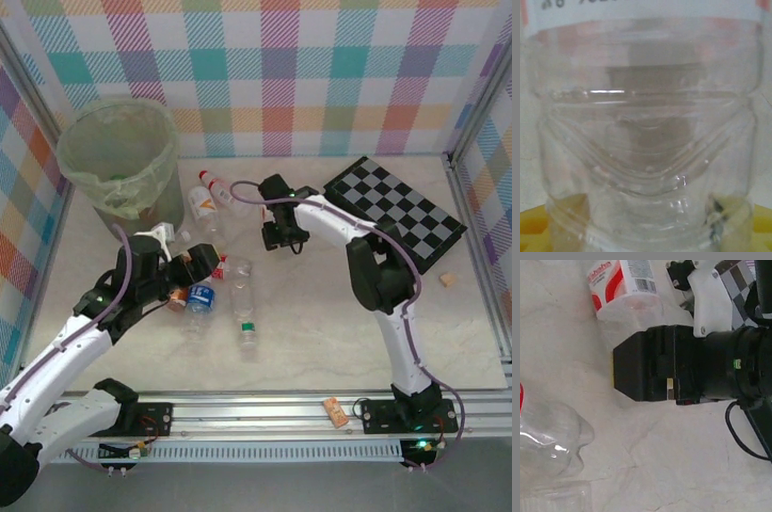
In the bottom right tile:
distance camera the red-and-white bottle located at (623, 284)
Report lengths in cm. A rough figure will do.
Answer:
About 35 centimeters.
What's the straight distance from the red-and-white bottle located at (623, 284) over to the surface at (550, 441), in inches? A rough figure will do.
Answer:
I'd say 7 inches.
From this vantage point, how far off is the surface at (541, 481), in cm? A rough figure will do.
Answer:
The surface at (541, 481) sits about 29 centimeters away.
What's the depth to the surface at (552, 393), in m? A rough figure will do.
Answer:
That's 0.32 meters.
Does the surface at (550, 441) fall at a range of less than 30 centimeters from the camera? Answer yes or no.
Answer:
yes
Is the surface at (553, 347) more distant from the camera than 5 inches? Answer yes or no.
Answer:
yes
